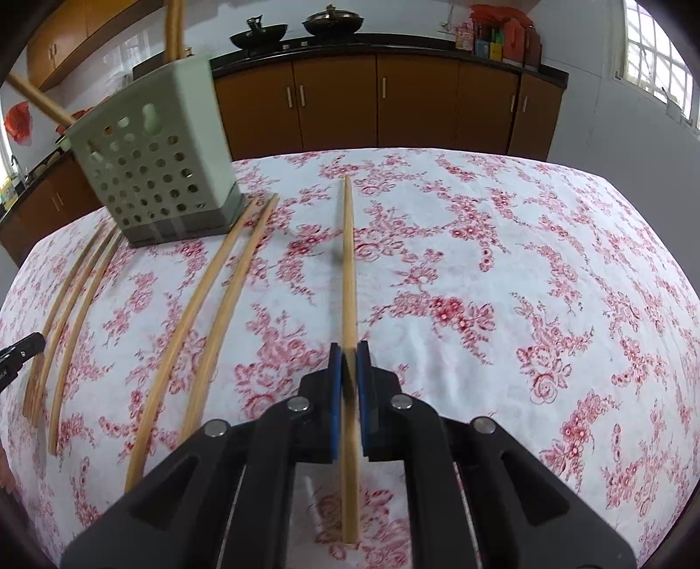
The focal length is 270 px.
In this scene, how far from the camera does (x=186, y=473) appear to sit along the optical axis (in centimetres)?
4.4

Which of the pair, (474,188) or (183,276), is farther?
(474,188)

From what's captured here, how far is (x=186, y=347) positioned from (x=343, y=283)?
10.3 centimetres

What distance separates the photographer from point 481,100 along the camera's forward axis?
3.381ft

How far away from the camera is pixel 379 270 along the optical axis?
16.8 cm

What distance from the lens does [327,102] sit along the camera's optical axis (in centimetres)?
104.2

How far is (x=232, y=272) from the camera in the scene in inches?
6.71

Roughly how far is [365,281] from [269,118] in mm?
1264

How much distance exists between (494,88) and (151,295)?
62.83 inches

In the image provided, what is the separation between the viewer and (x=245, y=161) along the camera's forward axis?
285 mm

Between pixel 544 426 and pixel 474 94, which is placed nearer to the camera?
pixel 544 426

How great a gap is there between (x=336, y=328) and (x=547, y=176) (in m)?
0.35

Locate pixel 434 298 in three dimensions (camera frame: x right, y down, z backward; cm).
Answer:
(5.0, 0.8, -15.2)

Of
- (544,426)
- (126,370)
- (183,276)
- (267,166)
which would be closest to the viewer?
(544,426)

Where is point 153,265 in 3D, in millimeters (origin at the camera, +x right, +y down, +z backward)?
(-163, -16, -182)

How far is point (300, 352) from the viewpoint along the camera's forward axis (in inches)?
5.24

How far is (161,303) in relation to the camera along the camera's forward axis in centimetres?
15.6

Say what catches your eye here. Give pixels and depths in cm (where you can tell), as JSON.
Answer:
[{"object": "bright window", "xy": [656, 52]}, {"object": "dark countertop", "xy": [393, 42]}, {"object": "white tablecloth", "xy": [546, 262], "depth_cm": 16.8}]
